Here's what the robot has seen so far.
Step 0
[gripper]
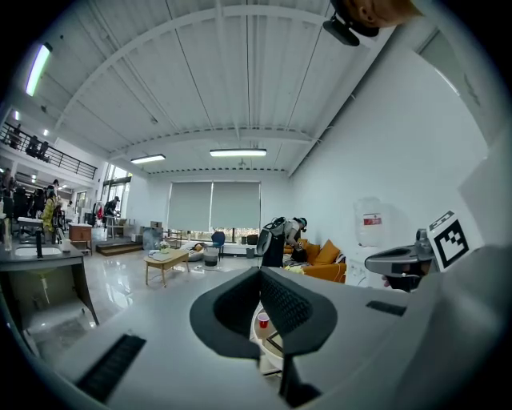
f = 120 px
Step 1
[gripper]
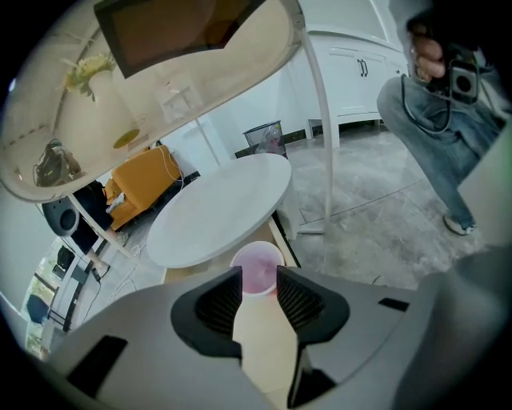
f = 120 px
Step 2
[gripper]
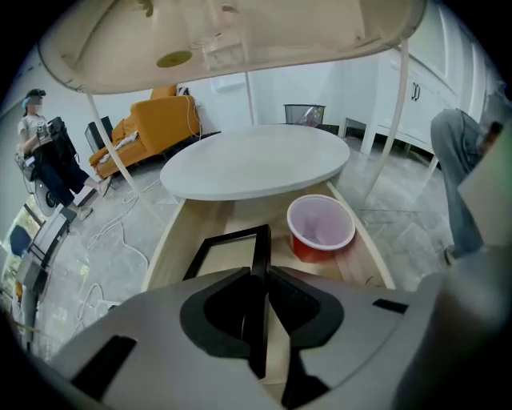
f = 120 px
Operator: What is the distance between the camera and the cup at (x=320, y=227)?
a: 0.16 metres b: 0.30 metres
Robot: a
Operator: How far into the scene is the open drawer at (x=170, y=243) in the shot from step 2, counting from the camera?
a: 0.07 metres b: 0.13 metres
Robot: b
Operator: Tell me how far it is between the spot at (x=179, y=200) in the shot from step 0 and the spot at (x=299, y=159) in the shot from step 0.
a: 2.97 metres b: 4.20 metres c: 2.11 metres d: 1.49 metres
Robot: b
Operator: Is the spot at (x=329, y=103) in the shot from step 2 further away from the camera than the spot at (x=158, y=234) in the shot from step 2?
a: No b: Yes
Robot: b
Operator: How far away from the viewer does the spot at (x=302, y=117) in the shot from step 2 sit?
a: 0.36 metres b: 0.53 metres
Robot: b
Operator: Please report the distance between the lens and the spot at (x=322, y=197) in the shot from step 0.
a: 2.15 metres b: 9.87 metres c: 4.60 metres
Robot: a
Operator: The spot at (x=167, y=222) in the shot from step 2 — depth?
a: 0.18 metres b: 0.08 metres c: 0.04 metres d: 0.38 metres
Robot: d
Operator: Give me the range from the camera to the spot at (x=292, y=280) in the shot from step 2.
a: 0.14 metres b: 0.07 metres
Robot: b
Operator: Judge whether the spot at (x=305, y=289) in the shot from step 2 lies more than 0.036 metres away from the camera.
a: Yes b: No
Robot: a
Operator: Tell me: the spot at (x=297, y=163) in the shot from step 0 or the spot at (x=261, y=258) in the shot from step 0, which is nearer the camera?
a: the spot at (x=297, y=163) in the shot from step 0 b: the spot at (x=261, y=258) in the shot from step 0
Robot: a
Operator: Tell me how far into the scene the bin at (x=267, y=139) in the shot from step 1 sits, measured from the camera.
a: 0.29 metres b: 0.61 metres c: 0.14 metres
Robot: b
